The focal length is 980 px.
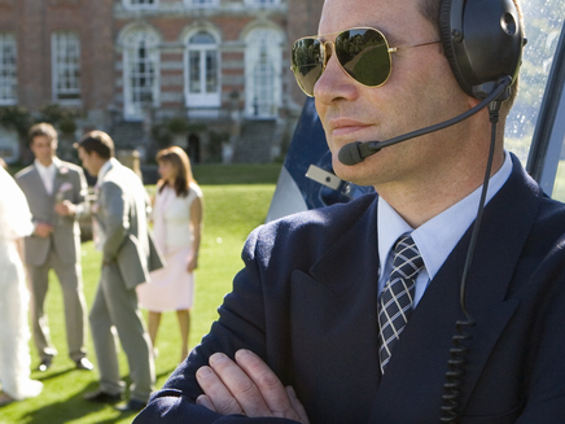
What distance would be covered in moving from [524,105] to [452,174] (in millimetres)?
1064

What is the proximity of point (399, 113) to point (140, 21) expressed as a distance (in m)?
42.1

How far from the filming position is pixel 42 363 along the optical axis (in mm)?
9817

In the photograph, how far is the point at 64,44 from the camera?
4388 cm

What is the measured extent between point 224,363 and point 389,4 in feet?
2.35

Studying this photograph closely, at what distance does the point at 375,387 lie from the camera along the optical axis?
1686 mm

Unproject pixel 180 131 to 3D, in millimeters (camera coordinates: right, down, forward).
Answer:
(-3993, -3190, 39790)

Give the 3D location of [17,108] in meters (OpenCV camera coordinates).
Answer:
(-10.84, -4.26, 41.99)

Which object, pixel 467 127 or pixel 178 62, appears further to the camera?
pixel 178 62

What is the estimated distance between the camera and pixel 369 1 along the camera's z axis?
1.76 metres

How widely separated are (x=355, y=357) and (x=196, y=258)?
716cm

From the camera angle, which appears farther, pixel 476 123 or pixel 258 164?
pixel 258 164

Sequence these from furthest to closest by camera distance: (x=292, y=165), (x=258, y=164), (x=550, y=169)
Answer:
(x=258, y=164) → (x=292, y=165) → (x=550, y=169)

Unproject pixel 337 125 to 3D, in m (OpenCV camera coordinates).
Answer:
(0.10, -0.16, 1.79)

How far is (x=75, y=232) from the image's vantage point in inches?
383

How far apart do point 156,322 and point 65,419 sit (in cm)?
152

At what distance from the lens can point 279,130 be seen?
40.2 meters

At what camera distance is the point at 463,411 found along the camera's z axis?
1586mm

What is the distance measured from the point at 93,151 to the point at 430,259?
22.4 ft

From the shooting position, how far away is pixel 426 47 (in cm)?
175

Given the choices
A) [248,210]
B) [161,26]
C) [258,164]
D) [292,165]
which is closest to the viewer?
[292,165]

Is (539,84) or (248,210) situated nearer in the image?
(539,84)

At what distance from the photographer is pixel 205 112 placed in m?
42.0
